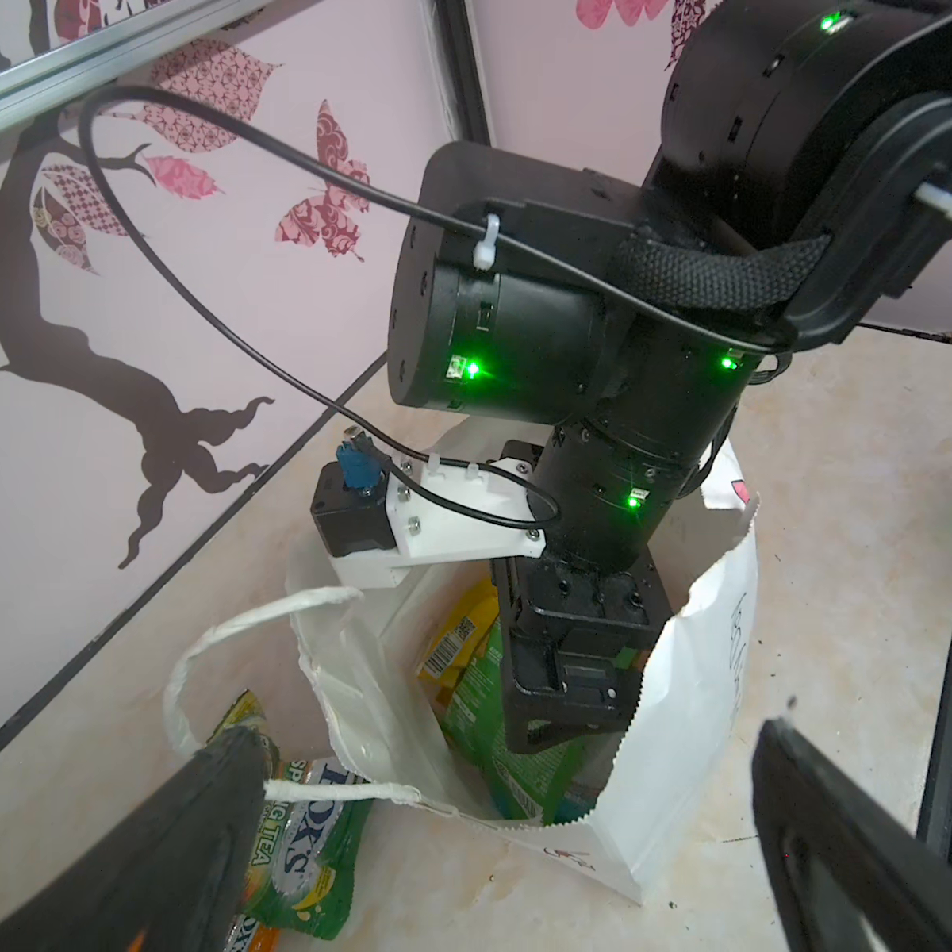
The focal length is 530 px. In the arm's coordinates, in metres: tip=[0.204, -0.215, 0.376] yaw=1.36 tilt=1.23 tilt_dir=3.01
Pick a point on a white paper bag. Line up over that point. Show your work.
White paper bag: pixel (700, 676)
Where the gripper would land: (621, 929)
Offset right in the image ≈ 0.059 m
Offset up in the image ≈ 0.067 m
Image right, in the arm's axes = (cos(yaw), sin(yaw)) = (cos(1.36), sin(1.36)) = (0.209, 0.978)
Image up, in the arm's axes = (-sin(yaw), cos(yaw)) = (-0.978, 0.209)
Move = offset right * image right + offset up * image up = 0.059 * (0.209, 0.978) + 0.067 * (-0.978, 0.209) = (-0.053, 0.072) m
New position = tip + move = (0.204, -0.215) + (-0.053, 0.072) = (0.151, -0.143) m
Distance to move = sqrt((-0.053)^2 + 0.072^2) = 0.089 m
Lined up before moving (within 0.02 m)? 0.089 >= 0.02, so no
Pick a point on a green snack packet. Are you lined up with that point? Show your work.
Green snack packet: pixel (526, 778)
Where the gripper would land: (621, 929)
Offset right in the image ≈ -0.039 m
Offset up in the image ≈ 0.059 m
Image right, in the arm's axes = (cos(yaw), sin(yaw)) = (cos(1.36), sin(1.36)) = (0.209, 0.978)
Image up, in the arm's axes = (-sin(yaw), cos(yaw)) = (-0.978, 0.209)
Move = offset right * image right + offset up * image up = -0.039 * (0.209, 0.978) + 0.059 * (-0.978, 0.209) = (-0.066, -0.026) m
New position = tip + move = (0.204, -0.215) + (-0.066, -0.026) = (0.138, -0.241) m
Distance to move = sqrt((-0.066)^2 + (-0.026)^2) = 0.071 m
Lined up (within 0.02 m)? 0.071 >= 0.02, so no
